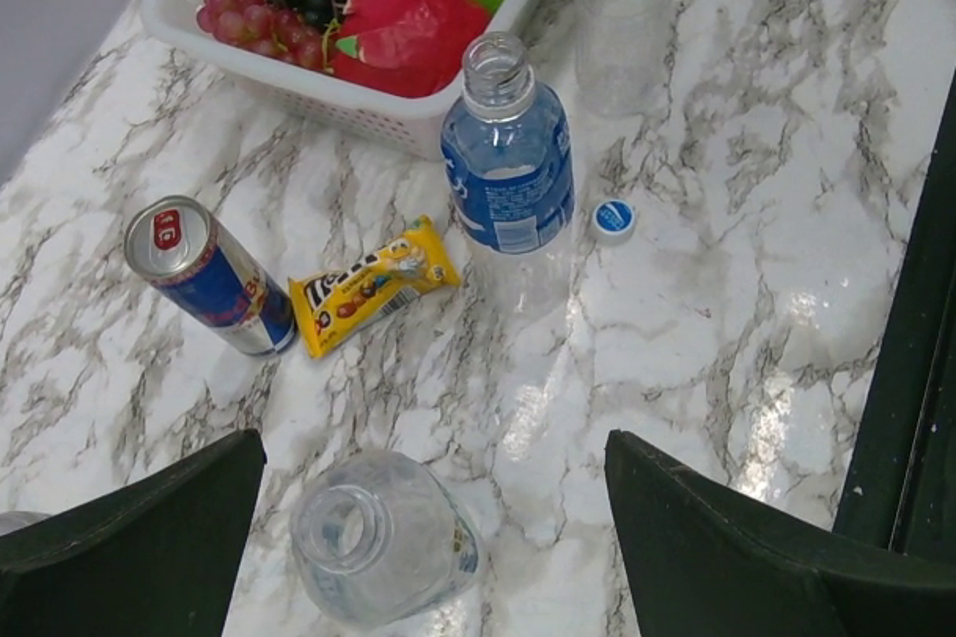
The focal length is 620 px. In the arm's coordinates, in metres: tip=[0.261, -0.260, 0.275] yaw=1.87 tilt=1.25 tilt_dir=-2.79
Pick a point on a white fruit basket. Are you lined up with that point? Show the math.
White fruit basket: pixel (395, 115)
Going straight down, the gripper lands at: (508, 545)
Offset right in the picture ≈ -0.053 m
Offset up in the picture ≈ 0.245 m
Picture right, in the arm's axes = (cos(yaw), sin(yaw)) = (cos(1.87), sin(1.87)) = (-0.295, 0.956)
Picture up, in the arm's axes = (-sin(yaw), cos(yaw)) = (-0.956, -0.295)
Move = offset right · picture right + offset up · picture up = -0.053 · (-0.295, 0.956) + 0.245 · (-0.956, -0.295) = (-0.219, -0.123) m
Goal = tip + move = (0.261, -0.260) + (-0.219, -0.123) = (0.042, -0.383) m
Length of the move = √((-0.219)² + (-0.123)²) = 0.251 m
Lined up (within 0.02 m)? 0.251 ≥ 0.02, so no
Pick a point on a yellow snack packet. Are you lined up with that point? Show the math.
Yellow snack packet: pixel (335, 304)
Going straight down, the gripper lands at: (508, 545)
Offset right in the picture ≈ -0.111 m
Offset up in the picture ≈ 0.158 m
Picture right, in the arm's axes = (cos(yaw), sin(yaw)) = (cos(1.87), sin(1.87)) = (-0.295, 0.956)
Picture up, in the arm's axes = (-sin(yaw), cos(yaw)) = (-0.956, -0.295)
Move = offset right · picture right + offset up · picture up = -0.111 · (-0.295, 0.956) + 0.158 · (-0.956, -0.295) = (-0.118, -0.153) m
Goal = tip + move = (0.261, -0.260) + (-0.118, -0.153) = (0.143, -0.413) m
Length of the move = √((-0.118)² + (-0.153)²) = 0.193 m
Lined up (within 0.02 m)? 0.193 ≥ 0.02, so no
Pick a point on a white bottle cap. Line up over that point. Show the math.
White bottle cap: pixel (612, 217)
Going straight down, the gripper lands at: (508, 545)
Offset right in the picture ≈ 0.081 m
Offset up in the picture ≈ 0.219 m
Picture right, in the arm's axes = (cos(yaw), sin(yaw)) = (cos(1.87), sin(1.87)) = (-0.295, 0.956)
Picture up, in the arm's axes = (-sin(yaw), cos(yaw)) = (-0.956, -0.295)
Move = offset right · picture right + offset up · picture up = 0.081 · (-0.295, 0.956) + 0.219 · (-0.956, -0.295) = (-0.233, 0.013) m
Goal = tip + move = (0.261, -0.260) + (-0.233, 0.013) = (0.028, -0.247) m
Length of the move = √((-0.233)² + 0.013²) = 0.233 m
Lined up before moving (within 0.02 m)? 0.233 ≥ 0.02, so no
